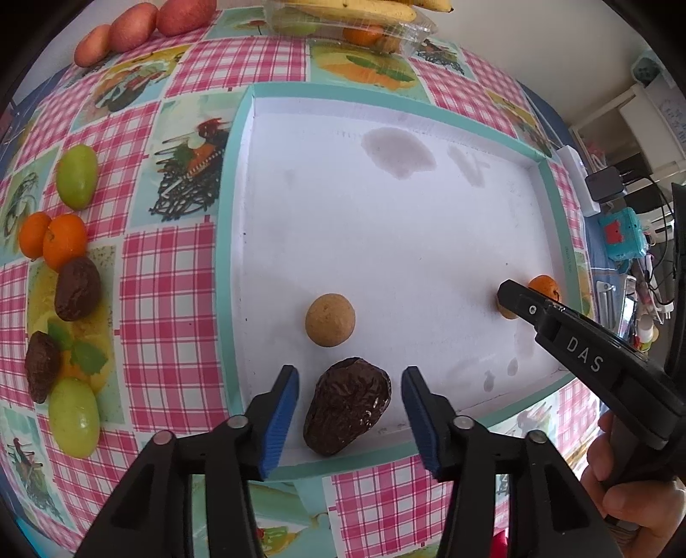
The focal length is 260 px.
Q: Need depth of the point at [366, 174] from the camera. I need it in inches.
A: Roughly 6.4 inches.
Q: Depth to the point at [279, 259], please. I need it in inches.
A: Roughly 5.6 inches.
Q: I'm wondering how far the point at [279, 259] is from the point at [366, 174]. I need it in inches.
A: Roughly 3.2 inches.
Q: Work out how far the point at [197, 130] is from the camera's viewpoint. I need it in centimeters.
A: Roughly 13.7 centimeters.
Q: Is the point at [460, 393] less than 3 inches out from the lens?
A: No.
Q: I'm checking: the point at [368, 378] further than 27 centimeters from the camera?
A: No.
